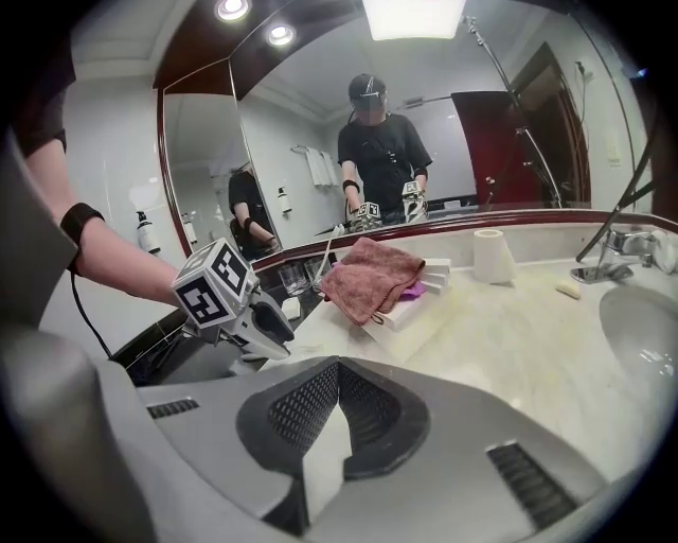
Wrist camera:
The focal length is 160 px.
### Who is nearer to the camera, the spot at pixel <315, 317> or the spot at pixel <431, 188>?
the spot at pixel <315, 317>

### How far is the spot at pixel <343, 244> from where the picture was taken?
about 47.6 centimetres

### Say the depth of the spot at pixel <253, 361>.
about 27.0 centimetres

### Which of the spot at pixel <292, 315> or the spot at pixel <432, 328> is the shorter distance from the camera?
the spot at pixel <432, 328>

